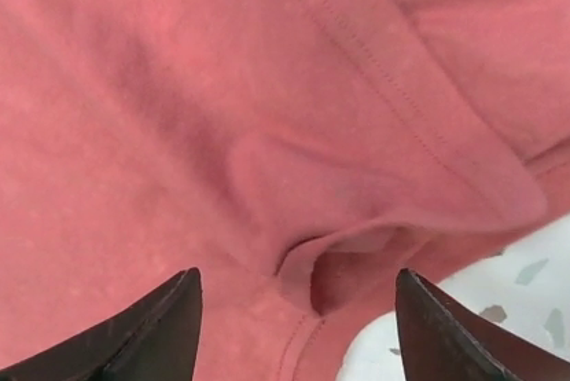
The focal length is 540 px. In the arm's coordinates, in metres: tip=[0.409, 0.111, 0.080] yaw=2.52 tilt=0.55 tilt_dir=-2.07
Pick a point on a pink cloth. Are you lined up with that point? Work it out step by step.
Pink cloth: pixel (301, 88)
Spot straight below the gripper: (304, 243)
Gap right in the picture ≈ -0.003 m
Gap up in the picture ≈ 0.047 m
Picture right, in the arm's axes = (cos(yaw), sin(yaw)) = (cos(2.52), sin(2.52)) = (-0.813, 0.582)
Picture up, in the arm's axes = (-sin(yaw), cos(yaw)) = (-0.582, -0.813)
Move = gap right · picture right + gap up · picture up = -0.003 · (-0.813, 0.582) + 0.047 · (-0.582, -0.813) = (-0.025, -0.040) m
Target = tip + move = (0.409, 0.111) + (-0.025, -0.040) = (0.384, 0.071) m
Length of the move = √((-0.025)² + (-0.040)²) = 0.047 m
Lined up (within 0.02 m)? 0.047 ≥ 0.02, so no
